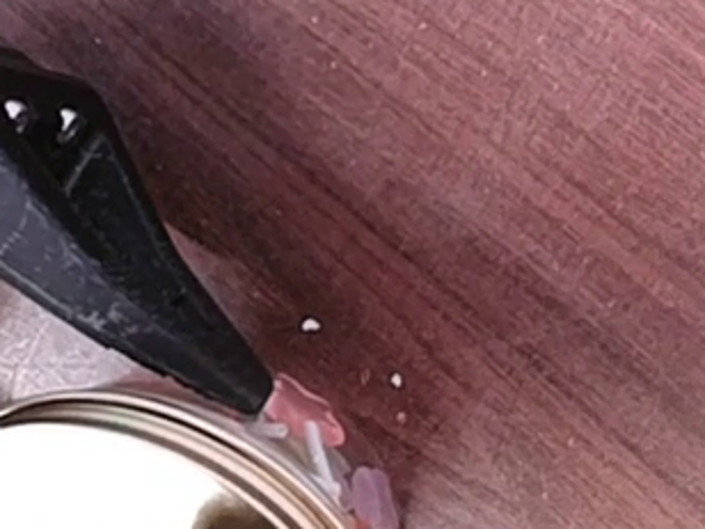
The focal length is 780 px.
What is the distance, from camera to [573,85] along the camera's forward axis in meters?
0.157

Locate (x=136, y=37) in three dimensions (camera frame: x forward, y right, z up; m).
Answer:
(0.166, -0.049, 0.051)

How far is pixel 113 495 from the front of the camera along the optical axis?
10.5 centimetres

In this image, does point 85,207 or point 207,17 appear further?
point 207,17

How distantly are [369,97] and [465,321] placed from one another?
0.051m

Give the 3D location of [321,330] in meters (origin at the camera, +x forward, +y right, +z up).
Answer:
(0.165, -0.006, -0.014)

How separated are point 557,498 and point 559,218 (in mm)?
60

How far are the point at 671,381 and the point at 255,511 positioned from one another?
9.9 centimetres

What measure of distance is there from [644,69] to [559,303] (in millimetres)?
53

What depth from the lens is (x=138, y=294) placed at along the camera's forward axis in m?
0.116

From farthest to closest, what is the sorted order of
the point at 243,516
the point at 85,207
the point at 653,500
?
1. the point at 653,500
2. the point at 85,207
3. the point at 243,516

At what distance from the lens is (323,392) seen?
0.166m

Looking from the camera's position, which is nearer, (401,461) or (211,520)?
(211,520)

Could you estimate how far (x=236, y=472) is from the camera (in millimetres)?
103

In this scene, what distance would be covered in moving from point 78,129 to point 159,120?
0.098 feet

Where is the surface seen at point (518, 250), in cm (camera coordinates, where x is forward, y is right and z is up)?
(16.0, 3.4, 0.2)

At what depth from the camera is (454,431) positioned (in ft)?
0.535

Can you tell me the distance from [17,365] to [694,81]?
0.167m

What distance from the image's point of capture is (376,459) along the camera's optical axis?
16.5cm

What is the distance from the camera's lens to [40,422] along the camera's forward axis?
0.106 metres

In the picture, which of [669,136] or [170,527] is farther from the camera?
[669,136]

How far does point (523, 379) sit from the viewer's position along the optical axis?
0.161 metres

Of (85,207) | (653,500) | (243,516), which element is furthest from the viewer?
(653,500)
